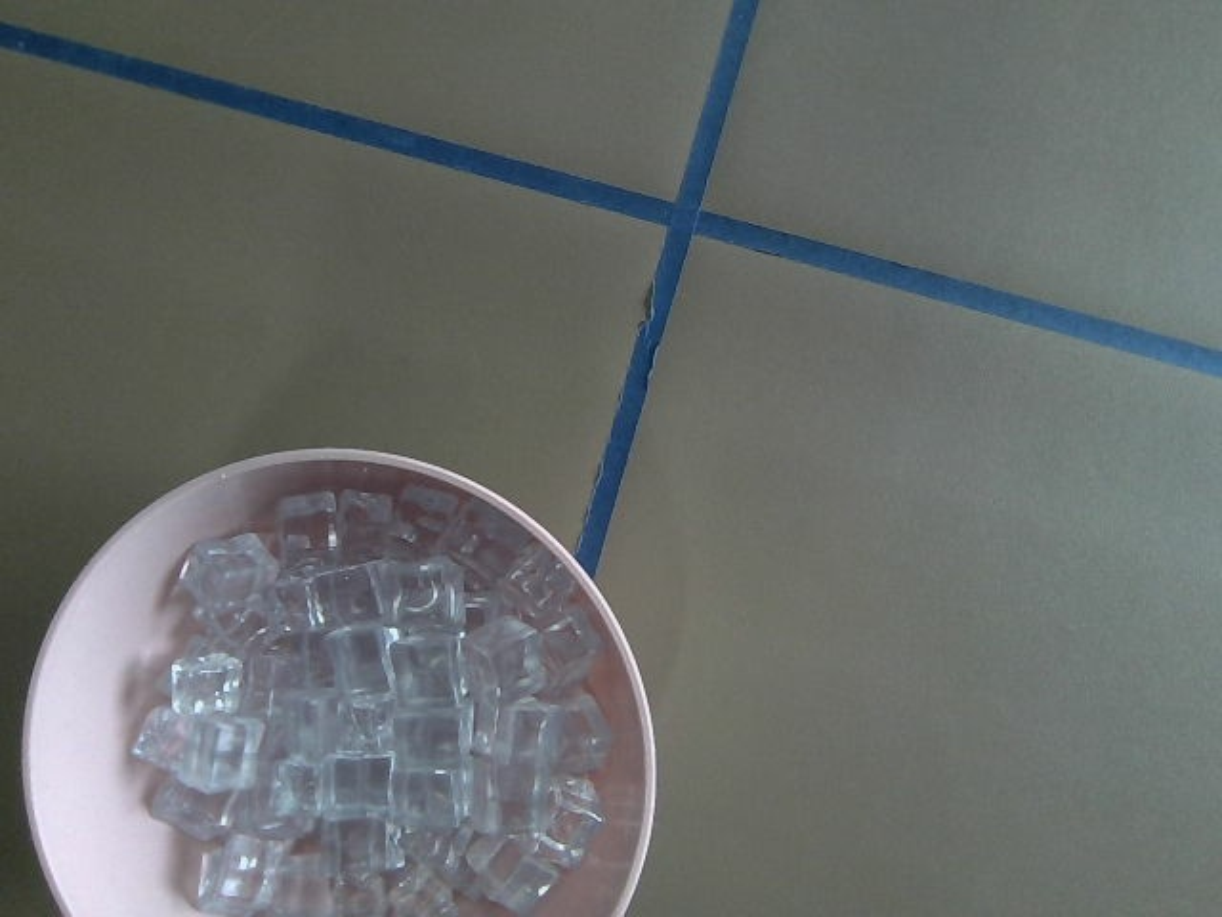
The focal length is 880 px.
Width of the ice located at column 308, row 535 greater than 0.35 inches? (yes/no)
yes

